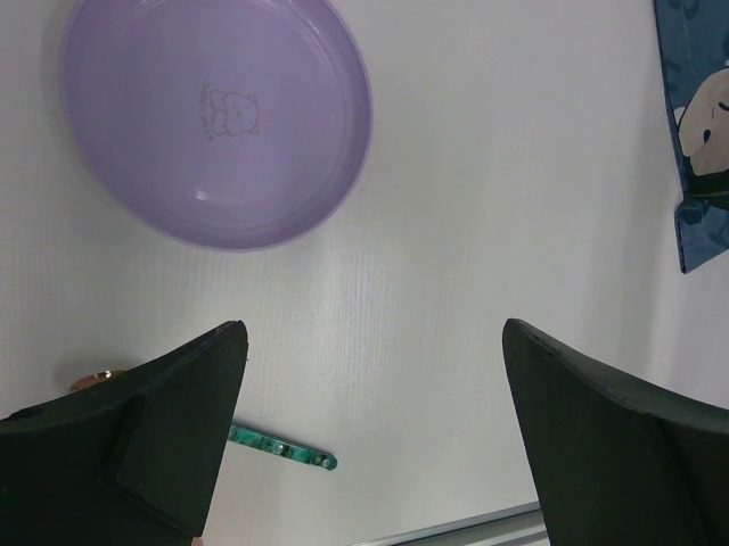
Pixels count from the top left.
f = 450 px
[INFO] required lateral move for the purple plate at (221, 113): left
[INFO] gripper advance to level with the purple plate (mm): 208
